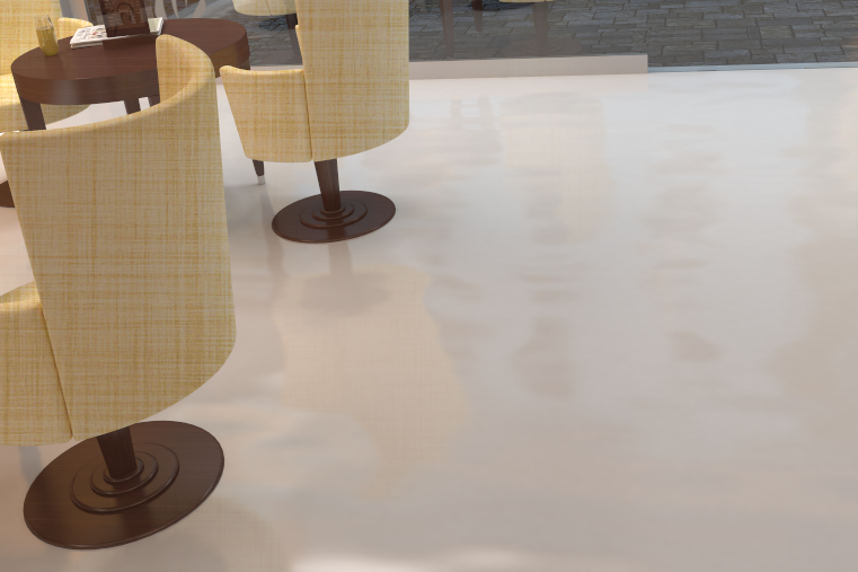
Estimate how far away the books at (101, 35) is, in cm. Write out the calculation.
Edges: (70, 39), (162, 26)
Actual span: about 36.9 cm
Span in pixels = sqrt((162 - 70)^2 + (39 - 26)^2) = 93 px
Focal length: about 1000 px
Distance = focal length * actual span / span in pixels = 1000 * 36.9 / 93 = 396.8 cm
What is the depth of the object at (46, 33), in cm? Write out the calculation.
Edges: (41, 16), (52, 55)
Actual span: about 15.6 cm
Span in pixels = sqrt((52 - 41)^2 + (55 - 16)^2) = 41 px
Distance = focal length * actual span / span in pixels = 1000 * 15.6 / 41 = 380.5 cm
